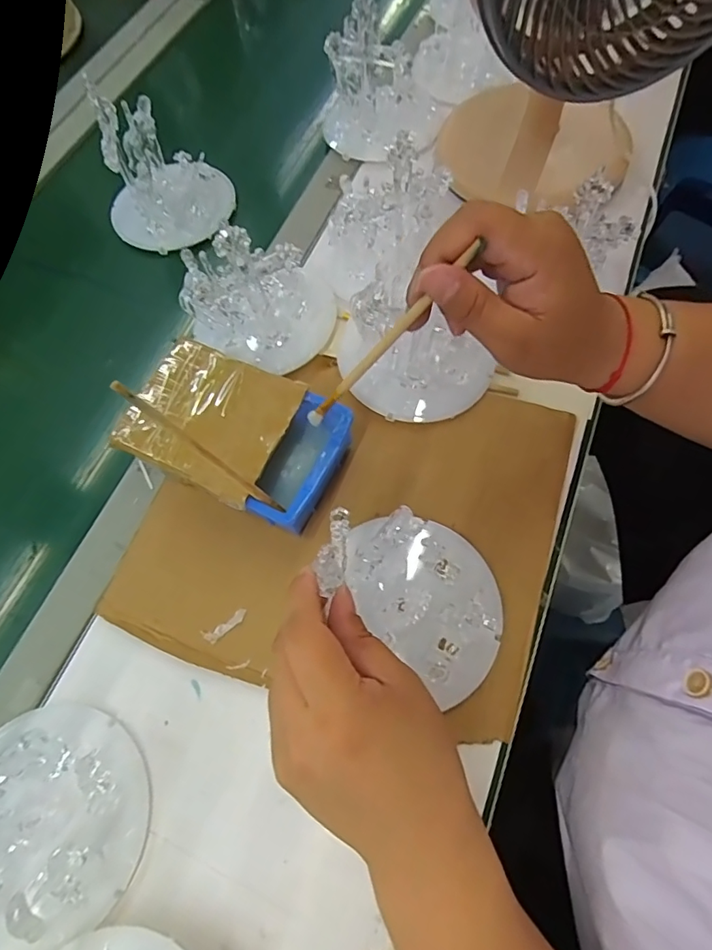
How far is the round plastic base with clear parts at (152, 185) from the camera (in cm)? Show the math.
Edge pixels: (142, 95), (170, 253)
Real span ≈ 16.2 cm
Apparent span = √((170 − 142)² + (253 − 95)²) = 160 px
Focal length ≈ 500 px
Depth = focal length × real span / apparent span = 500 × 16.2 / 160 = 50.6 cm
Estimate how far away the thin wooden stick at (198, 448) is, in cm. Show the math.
Edge pixels: (113, 381), (280, 509)
Real span ≈ 12.5 cm
Apparent span = √((280 − 113)² + (509 − 381)²) = 210 px
Depth = focal length × real span / apparent span = 500 × 12.5 / 210 = 29.8 cm
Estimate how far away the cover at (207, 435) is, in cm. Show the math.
Edge pixels: (111, 383), (276, 446)
Real span ≈ 12.7 cm
Apparent span = √((276 − 111)² + (446 − 383)²) = 177 px
Depth = focal length × real span / apparent span = 500 × 12.7 / 177 = 35.9 cm
